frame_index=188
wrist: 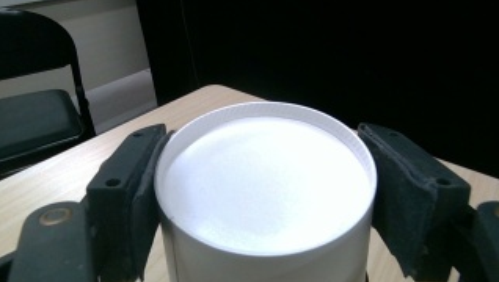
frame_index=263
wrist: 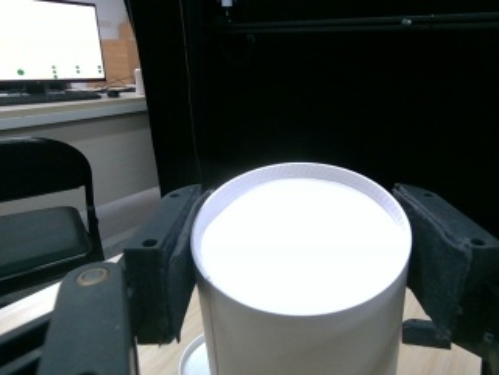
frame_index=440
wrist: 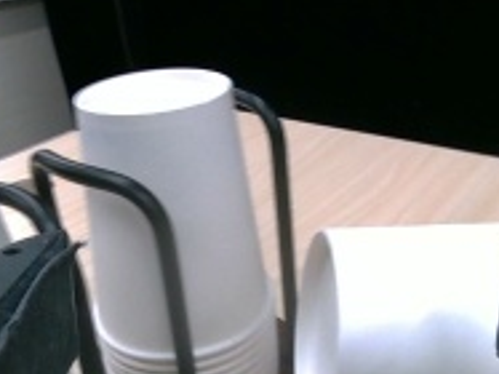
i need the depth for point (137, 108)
Maybe 18.3 cm.

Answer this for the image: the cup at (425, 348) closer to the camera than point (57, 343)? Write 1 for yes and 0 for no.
0

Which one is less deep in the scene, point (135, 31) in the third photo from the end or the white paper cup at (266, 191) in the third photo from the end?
The white paper cup at (266, 191) in the third photo from the end, by the look of it.

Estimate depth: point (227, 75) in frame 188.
Point (227, 75) in frame 188 sits about 151.5 cm away.

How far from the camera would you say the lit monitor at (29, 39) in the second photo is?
Estimated at 151.6 cm.

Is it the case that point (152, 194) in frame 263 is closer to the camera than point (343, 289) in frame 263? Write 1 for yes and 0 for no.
0

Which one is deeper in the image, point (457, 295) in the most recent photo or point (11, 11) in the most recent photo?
That's point (11, 11) in the most recent photo.

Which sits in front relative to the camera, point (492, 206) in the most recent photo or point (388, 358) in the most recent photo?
Point (388, 358) in the most recent photo, it seems.

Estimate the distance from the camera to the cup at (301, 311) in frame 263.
6.7 cm from the camera.

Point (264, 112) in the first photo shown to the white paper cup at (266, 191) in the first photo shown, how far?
My estimate is 3.1 cm.

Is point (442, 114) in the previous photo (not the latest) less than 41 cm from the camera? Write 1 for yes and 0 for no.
0

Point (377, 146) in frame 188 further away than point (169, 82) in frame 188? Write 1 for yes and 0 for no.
0

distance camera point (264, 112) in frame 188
I'd say 10.7 cm.

